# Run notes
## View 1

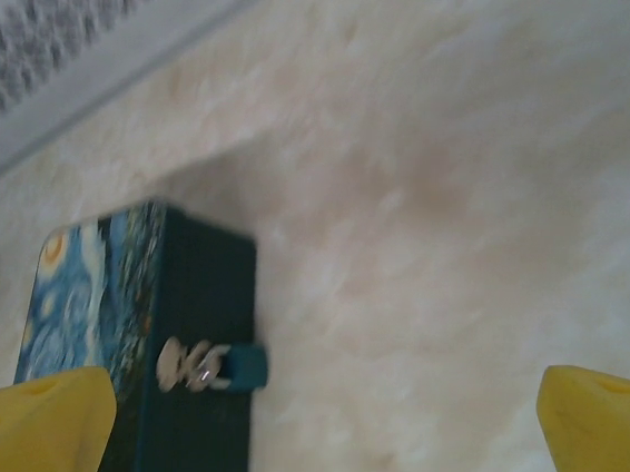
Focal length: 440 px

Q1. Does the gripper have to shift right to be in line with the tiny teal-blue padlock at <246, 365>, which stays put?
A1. No

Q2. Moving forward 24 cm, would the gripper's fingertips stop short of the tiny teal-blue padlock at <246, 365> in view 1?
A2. No

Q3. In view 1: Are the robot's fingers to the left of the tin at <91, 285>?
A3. No

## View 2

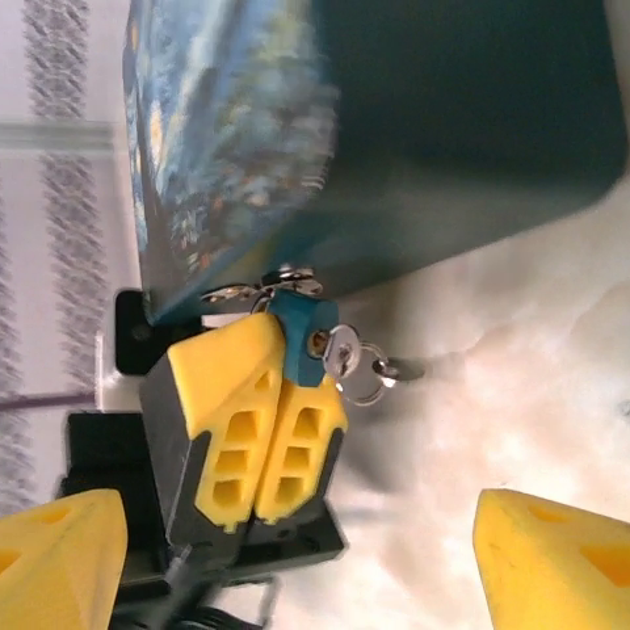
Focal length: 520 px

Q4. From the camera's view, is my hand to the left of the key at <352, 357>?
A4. Yes

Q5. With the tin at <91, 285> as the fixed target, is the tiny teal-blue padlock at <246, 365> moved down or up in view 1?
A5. up

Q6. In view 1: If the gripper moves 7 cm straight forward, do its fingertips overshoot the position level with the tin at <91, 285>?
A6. No

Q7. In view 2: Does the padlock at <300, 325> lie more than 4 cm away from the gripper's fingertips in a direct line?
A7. Yes

